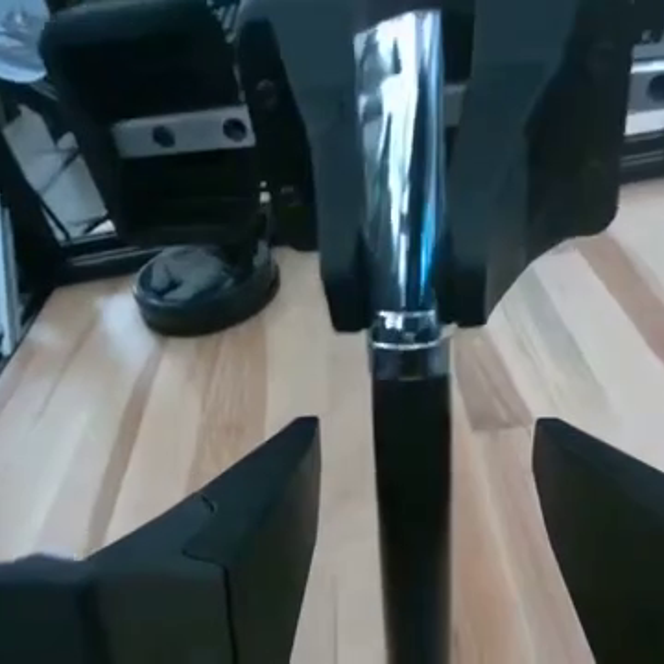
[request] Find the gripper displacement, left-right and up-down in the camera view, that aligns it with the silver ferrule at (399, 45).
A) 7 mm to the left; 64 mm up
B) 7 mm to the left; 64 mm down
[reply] A)
